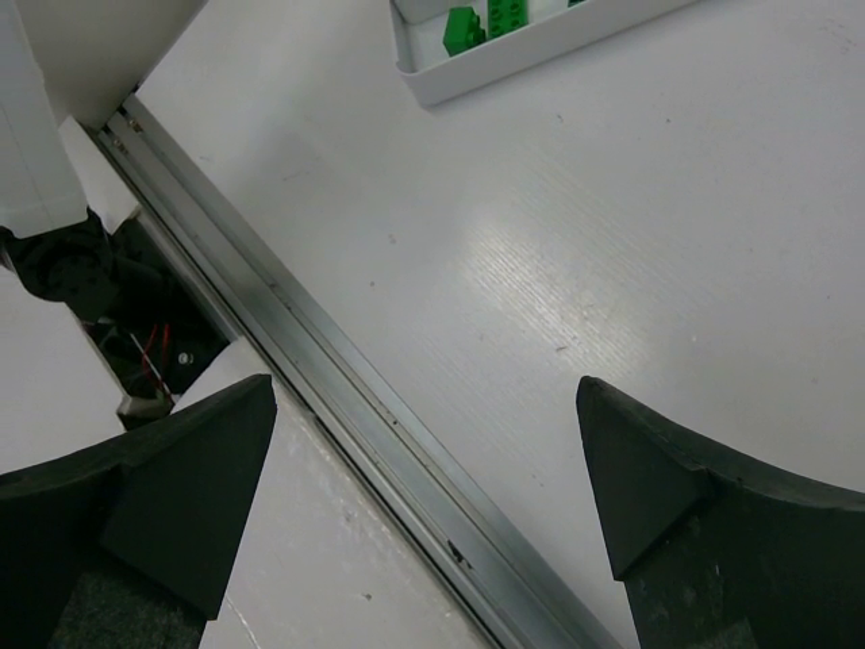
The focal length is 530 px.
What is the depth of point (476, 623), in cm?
35.2
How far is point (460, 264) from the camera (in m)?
0.409
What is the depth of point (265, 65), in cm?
53.1
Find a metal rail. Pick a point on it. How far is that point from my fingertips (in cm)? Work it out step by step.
Where the fingertips would meet: at (423, 389), depth ≈ 14.9 cm
Metal rail: at (518, 601), depth ≈ 34.9 cm
Forward = object depth - fingertip depth = 34.9 - 14.9 = 20.0 cm
Right of the fingertips ≈ 5.5 cm
Down from the fingertips ≈ 16.7 cm
Total distance = sqrt(forward^2 + right^2 + down^2) = sqrt(20.0^2 + 5.5^2 + 16.7^2) = 26.6 cm
